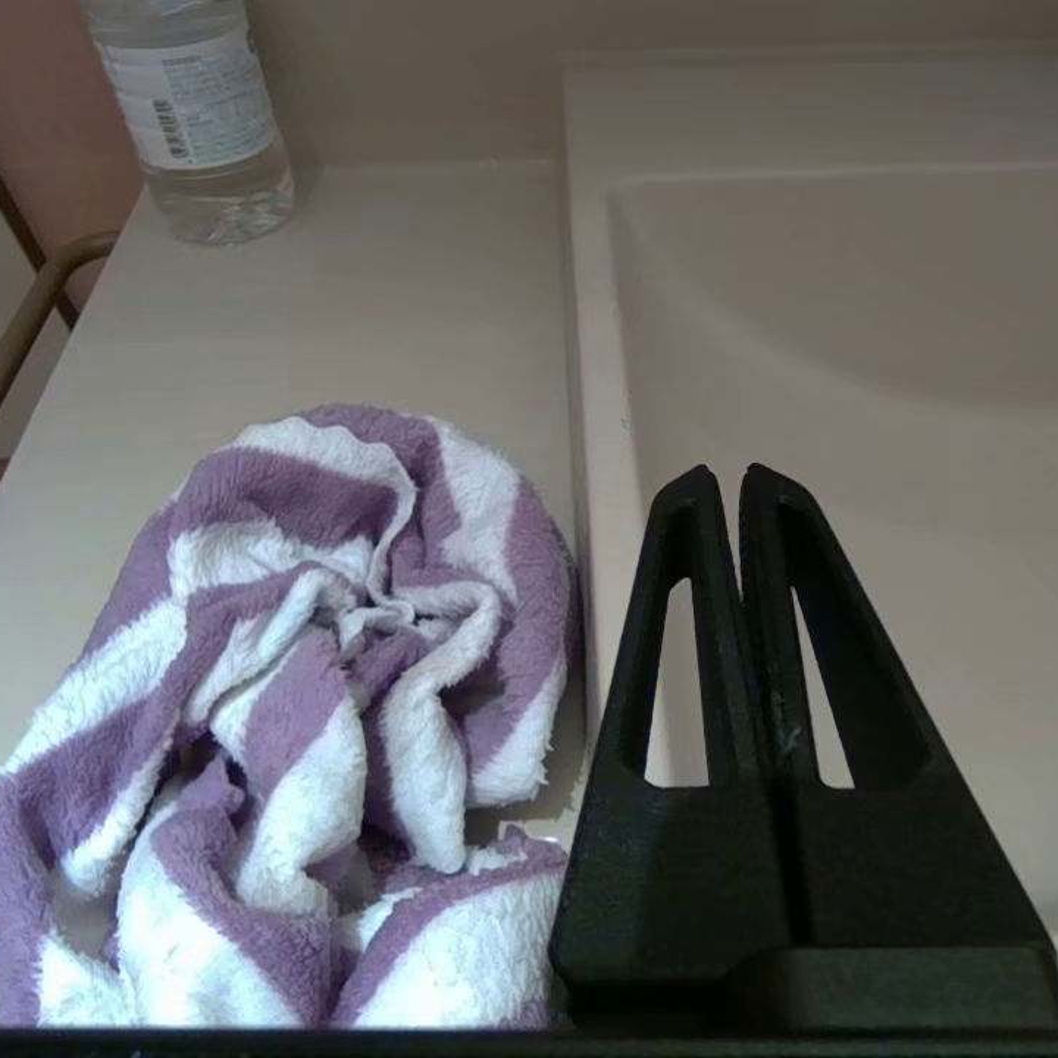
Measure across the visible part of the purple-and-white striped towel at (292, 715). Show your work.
True span ~ 12.8 cm
Opposite edges: (36, 714), (553, 717)
Apparent span = sqrt((553 - 36)**2 + (717 - 714)**2) = 517 px
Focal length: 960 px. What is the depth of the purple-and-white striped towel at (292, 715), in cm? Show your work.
Distance = focal length * true span / apparent span = 960 * 12.8 / 517 = 23.8 cm
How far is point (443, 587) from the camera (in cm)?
26.9
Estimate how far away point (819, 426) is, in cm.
43.2
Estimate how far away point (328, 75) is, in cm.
47.9
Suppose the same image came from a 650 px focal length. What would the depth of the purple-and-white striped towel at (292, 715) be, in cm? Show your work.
Distance = focal length * true span / apparent span = 650 * 12.8 / 517 = 16.1 cm
